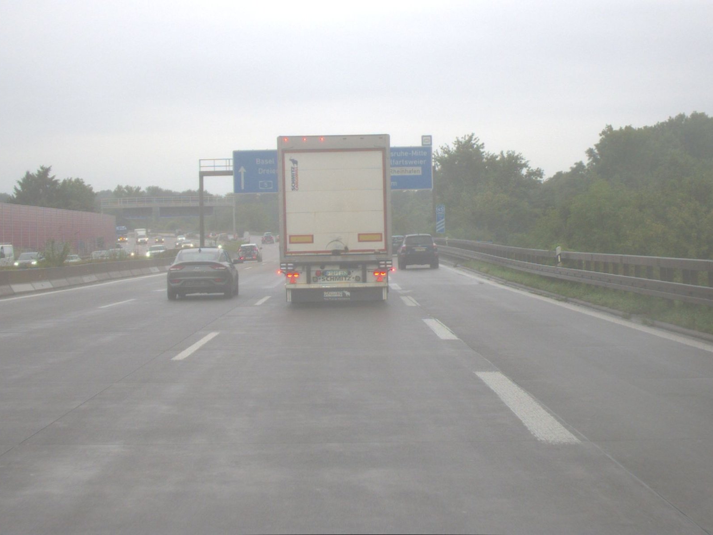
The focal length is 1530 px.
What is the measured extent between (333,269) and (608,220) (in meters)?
32.5

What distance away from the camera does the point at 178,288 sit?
134ft

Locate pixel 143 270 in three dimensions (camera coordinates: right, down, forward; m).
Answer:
(-10.77, 0.17, 77.11)

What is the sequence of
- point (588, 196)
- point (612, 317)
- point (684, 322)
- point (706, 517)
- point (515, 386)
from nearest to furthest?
point (706, 517)
point (515, 386)
point (684, 322)
point (612, 317)
point (588, 196)

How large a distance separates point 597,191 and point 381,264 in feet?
109

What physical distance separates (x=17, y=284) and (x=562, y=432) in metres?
39.2

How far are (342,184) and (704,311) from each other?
10.7m

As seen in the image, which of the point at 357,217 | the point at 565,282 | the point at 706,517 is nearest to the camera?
the point at 706,517

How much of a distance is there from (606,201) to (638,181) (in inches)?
68.7

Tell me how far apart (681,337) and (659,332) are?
1299mm

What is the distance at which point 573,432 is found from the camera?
482 inches

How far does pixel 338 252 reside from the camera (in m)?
34.2

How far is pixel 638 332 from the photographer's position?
979 inches

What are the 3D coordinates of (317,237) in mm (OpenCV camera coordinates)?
(-864, -673, 34214)

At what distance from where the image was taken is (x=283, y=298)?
34.2 meters

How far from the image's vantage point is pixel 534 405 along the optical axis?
1419cm

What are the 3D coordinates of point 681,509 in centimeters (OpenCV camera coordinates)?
(185, 137, 870)

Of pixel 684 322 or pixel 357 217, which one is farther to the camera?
pixel 357 217

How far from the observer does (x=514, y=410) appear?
13636 mm

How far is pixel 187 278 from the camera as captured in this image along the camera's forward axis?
132ft

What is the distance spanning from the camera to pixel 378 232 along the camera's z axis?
34.2 m

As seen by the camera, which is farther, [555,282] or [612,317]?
[555,282]

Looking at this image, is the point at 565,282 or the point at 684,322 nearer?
the point at 684,322
